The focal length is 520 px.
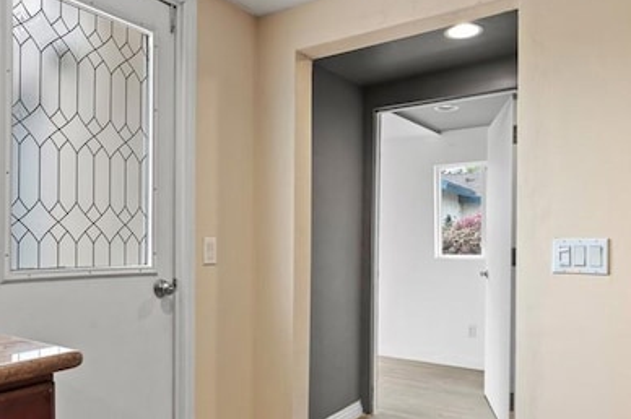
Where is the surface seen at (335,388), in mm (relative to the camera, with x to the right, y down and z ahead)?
(130, 1141, 3206)

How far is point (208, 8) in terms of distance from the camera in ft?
7.54

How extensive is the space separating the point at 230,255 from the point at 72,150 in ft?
2.73

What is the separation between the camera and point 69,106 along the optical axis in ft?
5.88

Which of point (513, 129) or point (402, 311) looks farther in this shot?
point (402, 311)

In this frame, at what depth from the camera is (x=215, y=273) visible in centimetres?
228

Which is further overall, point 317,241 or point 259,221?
point 317,241

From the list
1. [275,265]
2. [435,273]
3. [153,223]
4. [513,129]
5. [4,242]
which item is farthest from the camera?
[435,273]

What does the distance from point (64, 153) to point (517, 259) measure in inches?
63.8

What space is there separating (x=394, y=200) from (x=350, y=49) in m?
3.04

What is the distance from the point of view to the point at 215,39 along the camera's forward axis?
7.62 feet

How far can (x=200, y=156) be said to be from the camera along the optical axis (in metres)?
2.22

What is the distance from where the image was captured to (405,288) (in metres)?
5.11

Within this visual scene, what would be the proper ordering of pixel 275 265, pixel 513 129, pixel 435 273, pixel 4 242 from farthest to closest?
pixel 435 273
pixel 513 129
pixel 275 265
pixel 4 242

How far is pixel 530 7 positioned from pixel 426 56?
1.11m

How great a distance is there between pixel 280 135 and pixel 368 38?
578 mm

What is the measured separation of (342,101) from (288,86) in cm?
96

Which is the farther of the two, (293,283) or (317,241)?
(317,241)

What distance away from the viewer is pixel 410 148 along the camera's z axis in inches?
203

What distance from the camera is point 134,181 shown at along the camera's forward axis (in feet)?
6.51

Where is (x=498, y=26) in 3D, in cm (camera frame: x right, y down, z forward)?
(88, -87, 255)

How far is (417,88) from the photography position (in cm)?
331

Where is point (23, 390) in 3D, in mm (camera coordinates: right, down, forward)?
(-527, 329, 920)
